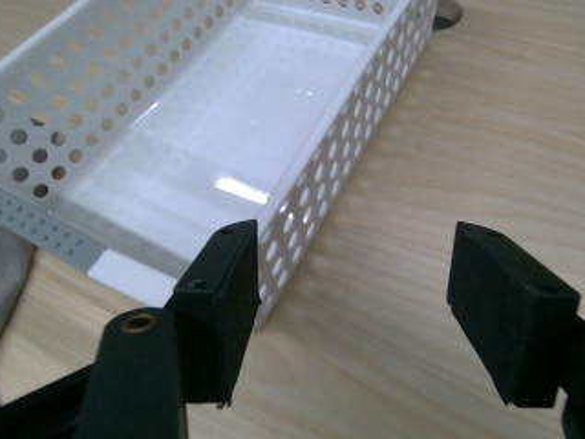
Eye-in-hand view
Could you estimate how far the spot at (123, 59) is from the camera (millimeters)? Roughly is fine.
Approx. 257 mm.

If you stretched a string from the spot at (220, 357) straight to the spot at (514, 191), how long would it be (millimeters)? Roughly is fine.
Approx. 193 mm.

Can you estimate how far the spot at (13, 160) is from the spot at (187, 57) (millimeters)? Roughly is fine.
Approx. 137 mm.

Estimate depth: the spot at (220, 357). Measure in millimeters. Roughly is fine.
Approx. 70 mm.

